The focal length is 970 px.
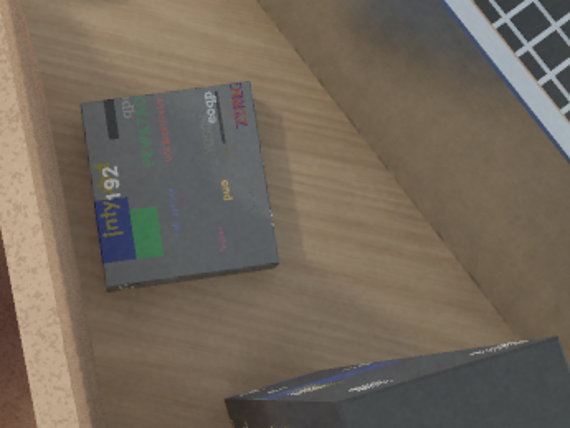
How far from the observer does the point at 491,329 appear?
515 millimetres

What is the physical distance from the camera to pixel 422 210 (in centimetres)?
51.5

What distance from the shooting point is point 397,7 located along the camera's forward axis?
0.348 metres

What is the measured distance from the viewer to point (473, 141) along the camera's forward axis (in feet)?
1.218

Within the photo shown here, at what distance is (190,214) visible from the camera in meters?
0.482

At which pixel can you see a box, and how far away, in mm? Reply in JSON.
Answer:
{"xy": [179, 185], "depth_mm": 484}
